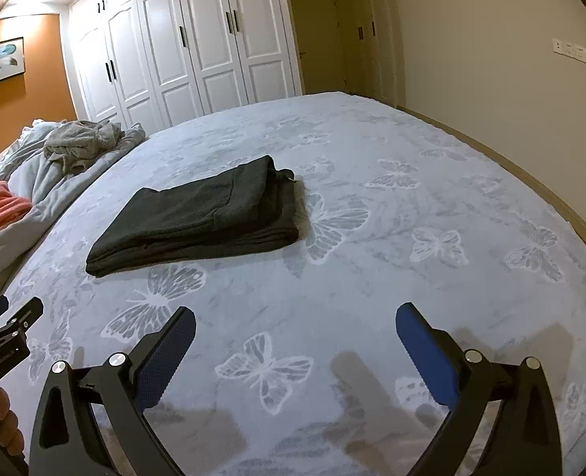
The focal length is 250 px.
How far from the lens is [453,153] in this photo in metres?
0.42

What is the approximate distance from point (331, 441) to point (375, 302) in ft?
0.39

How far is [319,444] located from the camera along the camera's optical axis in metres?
0.12

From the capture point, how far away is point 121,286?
10.33 inches

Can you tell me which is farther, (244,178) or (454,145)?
(454,145)

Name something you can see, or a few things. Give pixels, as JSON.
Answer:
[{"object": "wall", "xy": [495, 74]}]

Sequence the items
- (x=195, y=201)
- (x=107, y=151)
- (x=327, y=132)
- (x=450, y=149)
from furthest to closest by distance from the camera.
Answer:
1. (x=107, y=151)
2. (x=327, y=132)
3. (x=450, y=149)
4. (x=195, y=201)

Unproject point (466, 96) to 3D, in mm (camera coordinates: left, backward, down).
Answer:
(-1365, -1337, -1110)

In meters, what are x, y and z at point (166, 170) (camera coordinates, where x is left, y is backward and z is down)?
(0.355, -0.606, -0.187)

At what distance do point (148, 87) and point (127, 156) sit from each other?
1.25m

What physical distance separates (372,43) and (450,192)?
135.73 inches

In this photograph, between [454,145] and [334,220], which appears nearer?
[334,220]

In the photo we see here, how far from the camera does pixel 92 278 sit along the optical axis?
287 millimetres

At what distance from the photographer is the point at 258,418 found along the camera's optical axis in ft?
0.45

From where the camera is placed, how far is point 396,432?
112 millimetres

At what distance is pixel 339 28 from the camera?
289.5 cm

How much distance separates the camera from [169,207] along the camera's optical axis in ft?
1.18

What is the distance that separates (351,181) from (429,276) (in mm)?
206
